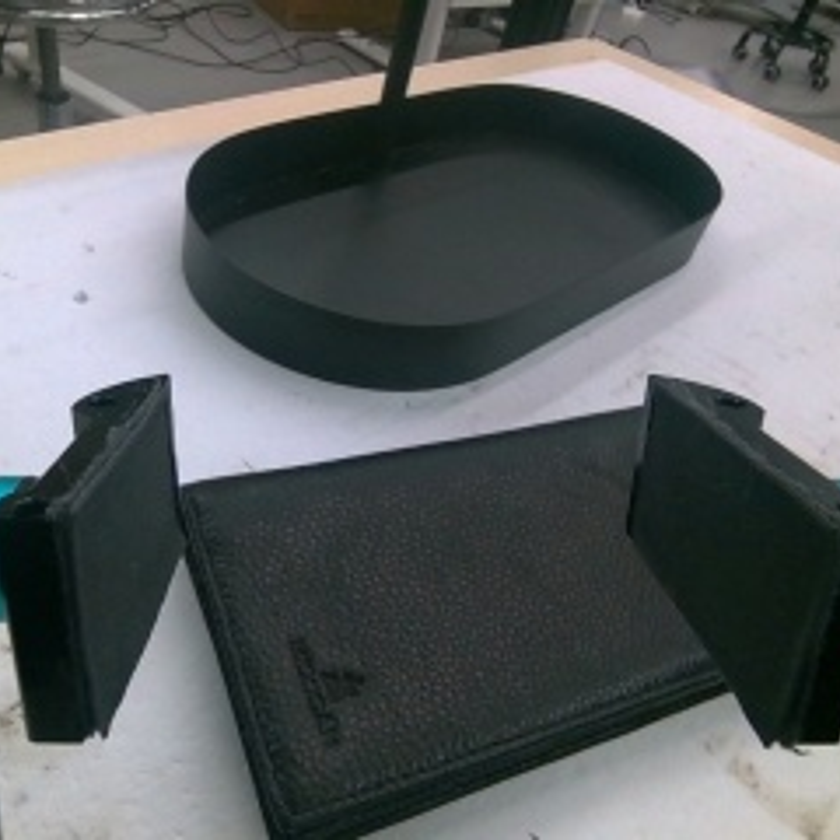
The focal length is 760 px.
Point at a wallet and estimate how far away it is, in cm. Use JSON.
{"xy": [456, 638], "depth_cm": 18.8}
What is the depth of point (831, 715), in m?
0.076
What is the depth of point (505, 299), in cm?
33.1
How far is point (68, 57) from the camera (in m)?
2.038
